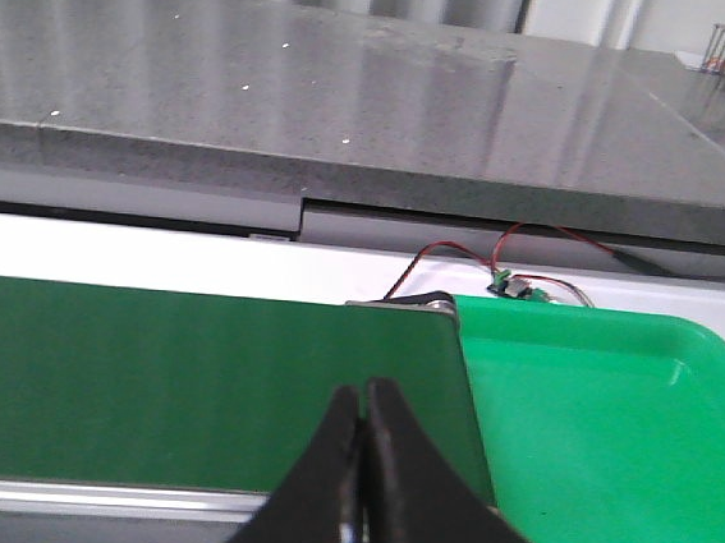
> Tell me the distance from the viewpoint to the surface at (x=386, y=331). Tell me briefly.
40.7 cm from the camera.
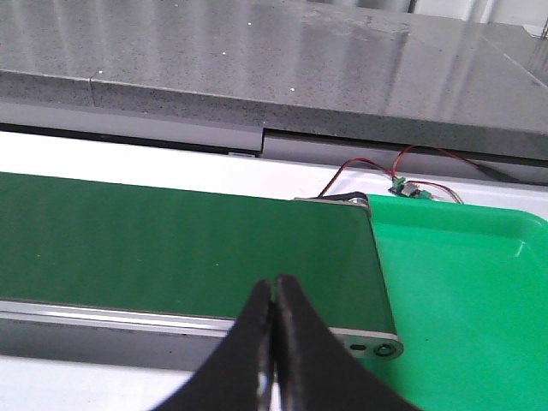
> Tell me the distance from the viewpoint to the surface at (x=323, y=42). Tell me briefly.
78.6 cm from the camera.
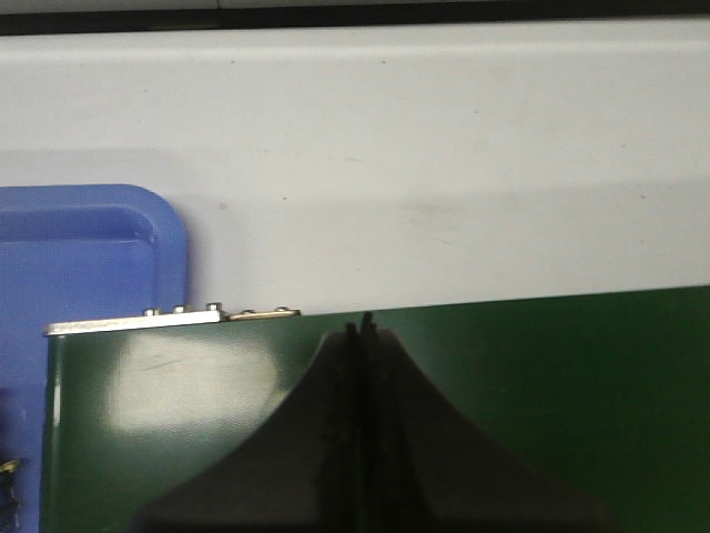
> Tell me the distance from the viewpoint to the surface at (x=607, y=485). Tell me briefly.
24.2 cm from the camera.
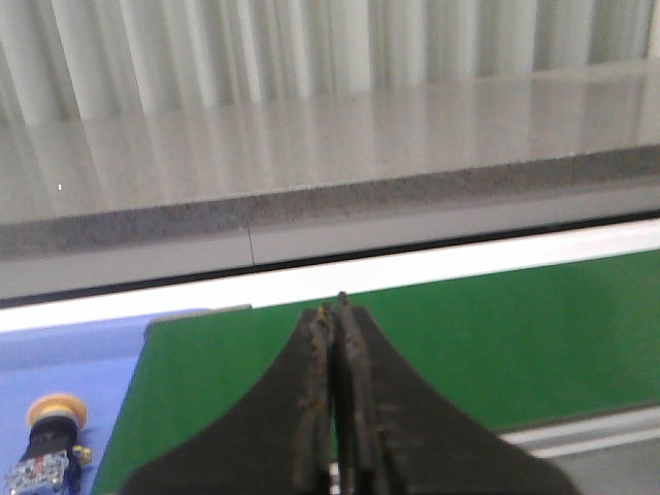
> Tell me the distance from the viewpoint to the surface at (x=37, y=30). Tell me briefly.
97.6 cm from the camera.
